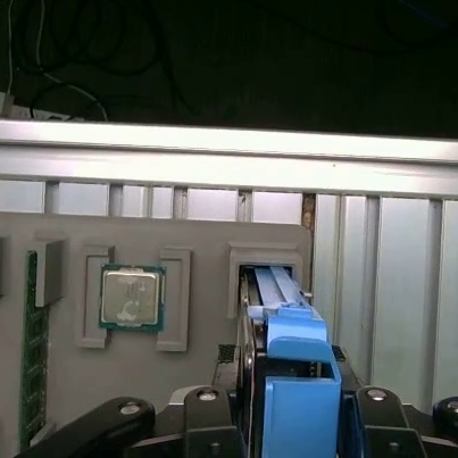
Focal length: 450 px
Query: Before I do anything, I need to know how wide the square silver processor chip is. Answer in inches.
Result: 1.3
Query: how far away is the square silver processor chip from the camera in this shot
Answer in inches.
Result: 10.1
